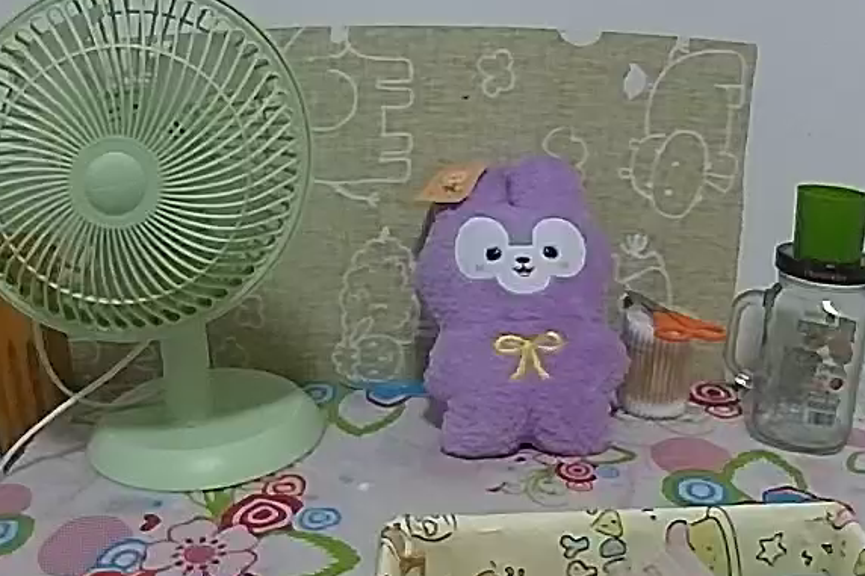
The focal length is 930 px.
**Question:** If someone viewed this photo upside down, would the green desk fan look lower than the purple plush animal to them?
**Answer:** Yes

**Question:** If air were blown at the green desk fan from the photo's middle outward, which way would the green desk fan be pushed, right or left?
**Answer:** Left

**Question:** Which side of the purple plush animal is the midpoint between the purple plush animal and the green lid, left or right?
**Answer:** Right

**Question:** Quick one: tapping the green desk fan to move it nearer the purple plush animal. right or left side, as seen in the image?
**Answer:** Left

